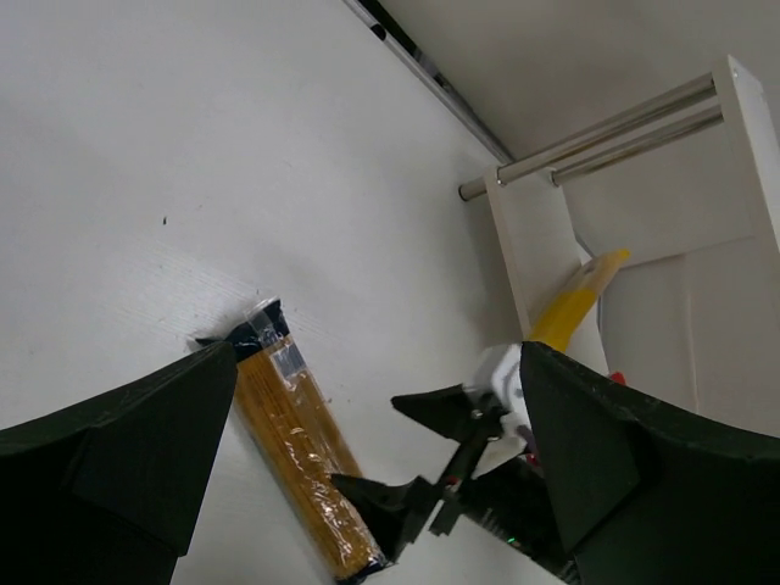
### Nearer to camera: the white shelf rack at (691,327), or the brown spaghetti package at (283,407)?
brown spaghetti package

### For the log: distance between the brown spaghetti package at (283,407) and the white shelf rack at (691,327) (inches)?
31.9

